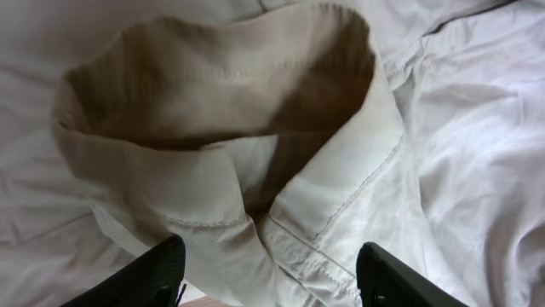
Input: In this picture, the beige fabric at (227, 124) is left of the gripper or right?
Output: left
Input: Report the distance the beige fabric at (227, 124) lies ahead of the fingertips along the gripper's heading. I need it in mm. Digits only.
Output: 74
